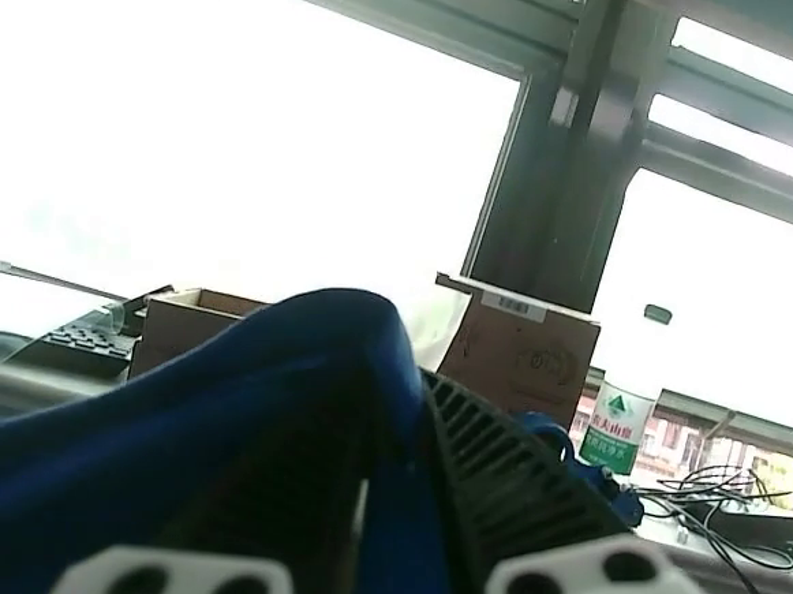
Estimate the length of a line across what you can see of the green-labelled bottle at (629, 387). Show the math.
Actual size ~ 7.4 cm
Opposite edges: (602, 382), (659, 394)
Size in the image = sqrt((659 - 602)**2 + (394 - 382)**2) = 58 px
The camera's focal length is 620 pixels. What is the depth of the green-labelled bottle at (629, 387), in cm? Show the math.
Depth = focal length * actual size / size in the image = 620 * 7.4 / 58 = 79.1 cm
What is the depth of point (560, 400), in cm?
81.0
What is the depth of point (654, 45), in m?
1.098
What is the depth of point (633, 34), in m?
1.095
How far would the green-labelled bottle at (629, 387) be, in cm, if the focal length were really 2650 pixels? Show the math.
Depth = focal length * actual size / size in the image = 2650 * 7.4 / 58 = 338.1 cm
